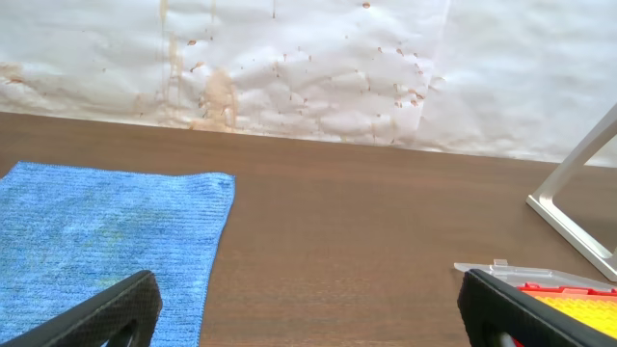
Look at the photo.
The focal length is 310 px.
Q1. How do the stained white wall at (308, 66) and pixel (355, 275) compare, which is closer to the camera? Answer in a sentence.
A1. Pixel (355, 275) is closest.

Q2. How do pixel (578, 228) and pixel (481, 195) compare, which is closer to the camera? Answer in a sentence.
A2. Pixel (578, 228) is closest.

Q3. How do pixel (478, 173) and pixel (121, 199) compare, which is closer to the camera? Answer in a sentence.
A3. Pixel (121, 199) is closest.

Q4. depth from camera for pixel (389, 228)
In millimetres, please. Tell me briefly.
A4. Depth: 410 millimetres.

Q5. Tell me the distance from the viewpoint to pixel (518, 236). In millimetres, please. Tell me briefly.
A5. 423 millimetres.

